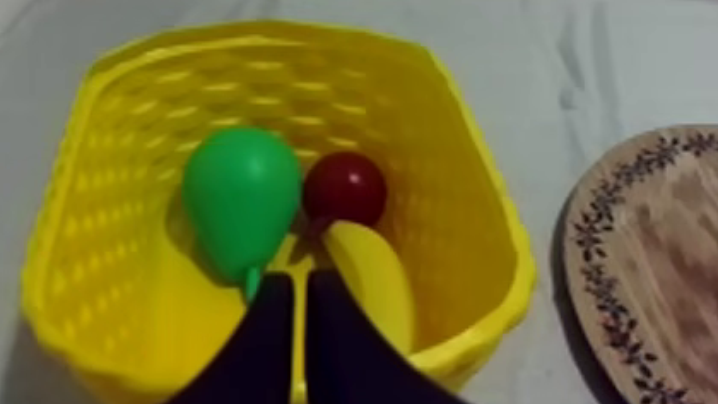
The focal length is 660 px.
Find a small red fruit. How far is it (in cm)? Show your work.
Pixel: (346, 184)
Edges: (303, 194), (385, 186)
Apparent size = √((385 - 303)² + (194 - 186)²) = 82 px
Physical size ≈ 4.6 cm
Depth = focal length × physical size / apparent size = 660 × 4.6 / 82 = 37.0 cm
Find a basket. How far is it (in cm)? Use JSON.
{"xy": [137, 156], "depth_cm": 37.6}
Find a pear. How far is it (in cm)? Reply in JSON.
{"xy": [241, 199], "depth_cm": 33.9}
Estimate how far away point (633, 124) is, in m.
0.451
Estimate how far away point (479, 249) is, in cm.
26.6
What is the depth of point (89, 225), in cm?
30.1
